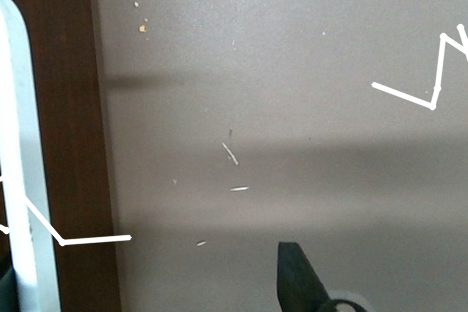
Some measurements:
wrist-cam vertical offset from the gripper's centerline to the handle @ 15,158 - up by 5 cm
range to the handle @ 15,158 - 12 cm
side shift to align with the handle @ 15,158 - left by 4 cm
